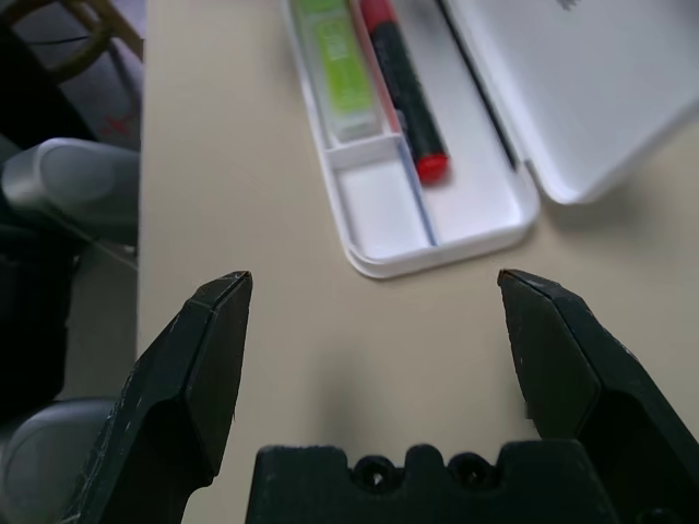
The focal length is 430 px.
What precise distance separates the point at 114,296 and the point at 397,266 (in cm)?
104.1

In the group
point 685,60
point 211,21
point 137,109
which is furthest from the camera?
point 137,109

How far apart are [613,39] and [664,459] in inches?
5.56

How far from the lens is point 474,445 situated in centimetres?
16.2

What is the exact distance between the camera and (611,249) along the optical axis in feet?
0.608

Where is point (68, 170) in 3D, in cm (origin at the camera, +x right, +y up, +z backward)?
(-24.0, 7.9, -37.3)

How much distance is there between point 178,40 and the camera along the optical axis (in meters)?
0.262

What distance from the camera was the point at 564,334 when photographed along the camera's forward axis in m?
0.089

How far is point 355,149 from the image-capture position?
20.7cm

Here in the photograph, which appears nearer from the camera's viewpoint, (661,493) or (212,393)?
(661,493)

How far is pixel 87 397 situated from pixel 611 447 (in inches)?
14.49

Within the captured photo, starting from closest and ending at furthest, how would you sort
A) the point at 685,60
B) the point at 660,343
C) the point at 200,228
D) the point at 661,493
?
the point at 661,493 → the point at 685,60 → the point at 660,343 → the point at 200,228

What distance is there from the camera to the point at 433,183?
202 millimetres

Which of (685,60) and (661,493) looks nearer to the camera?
(661,493)

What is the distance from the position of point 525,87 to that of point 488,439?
153mm

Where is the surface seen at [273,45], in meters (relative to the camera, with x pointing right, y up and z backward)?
(-0.040, 0.128, -0.252)

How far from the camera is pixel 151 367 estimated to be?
80 millimetres

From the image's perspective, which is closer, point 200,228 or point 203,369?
point 203,369

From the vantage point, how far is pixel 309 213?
0.208 metres

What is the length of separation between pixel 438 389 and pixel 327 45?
0.184 meters

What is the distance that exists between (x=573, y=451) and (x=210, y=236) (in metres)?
0.182

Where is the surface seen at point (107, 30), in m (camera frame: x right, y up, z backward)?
(-0.533, 0.526, -0.965)

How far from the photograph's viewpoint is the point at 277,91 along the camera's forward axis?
23.9cm
